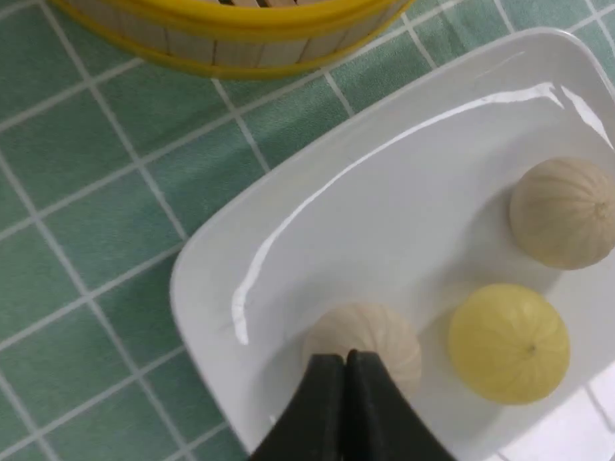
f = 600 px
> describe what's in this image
A white dish holding two beige rounded items and a yellow one sits on a green tile-patterned surface, with a yellow-rimmed container at the top and a dark gripper tip at the bottom.
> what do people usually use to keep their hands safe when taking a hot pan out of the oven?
oven mitts
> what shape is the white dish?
It's a rectangle with rounded corners.
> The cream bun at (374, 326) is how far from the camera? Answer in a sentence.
Relative to the camera, the cream bun at (374, 326) sits at a depth of 0.247 meters.
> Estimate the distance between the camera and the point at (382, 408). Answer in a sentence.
As far as I can tell, the point at (382, 408) is 0.092 meters from the camera.
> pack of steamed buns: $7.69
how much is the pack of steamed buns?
The pack of steamed buns is $7.69.
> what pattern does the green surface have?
grid of pale lines, like tiles
